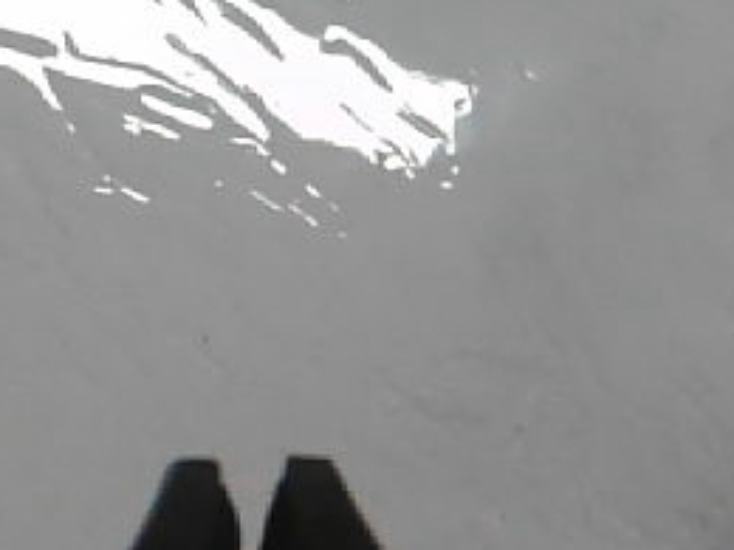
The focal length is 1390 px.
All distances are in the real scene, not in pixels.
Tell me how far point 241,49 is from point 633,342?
0.122 meters

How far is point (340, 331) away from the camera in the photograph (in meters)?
0.299

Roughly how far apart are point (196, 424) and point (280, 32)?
0.088m

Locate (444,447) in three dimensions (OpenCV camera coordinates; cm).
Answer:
(1.7, 3.7, 30.9)

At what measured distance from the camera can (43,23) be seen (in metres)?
0.272

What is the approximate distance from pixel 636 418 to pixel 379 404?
0.240ft

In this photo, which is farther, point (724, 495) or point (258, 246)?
point (724, 495)

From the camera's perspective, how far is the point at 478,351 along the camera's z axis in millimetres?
318

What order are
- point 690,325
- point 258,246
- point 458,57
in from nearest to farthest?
point 258,246 < point 458,57 < point 690,325

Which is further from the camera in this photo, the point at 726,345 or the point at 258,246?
the point at 726,345

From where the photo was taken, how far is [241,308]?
0.286 meters

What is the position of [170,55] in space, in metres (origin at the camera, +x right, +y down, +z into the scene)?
(-0.041, -0.046, 0.287)

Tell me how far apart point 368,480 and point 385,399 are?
1.8cm

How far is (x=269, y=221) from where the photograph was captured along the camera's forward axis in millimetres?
293

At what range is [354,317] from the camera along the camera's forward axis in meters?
0.301

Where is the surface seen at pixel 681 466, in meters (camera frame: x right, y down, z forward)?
(0.075, 0.045, 0.347)

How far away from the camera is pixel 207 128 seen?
288 millimetres

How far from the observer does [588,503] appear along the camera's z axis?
1.079 ft

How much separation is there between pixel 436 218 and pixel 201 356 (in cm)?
6.8

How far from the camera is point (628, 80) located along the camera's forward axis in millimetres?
359

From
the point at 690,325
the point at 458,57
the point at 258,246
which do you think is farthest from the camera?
the point at 690,325

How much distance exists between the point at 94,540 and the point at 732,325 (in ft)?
0.591
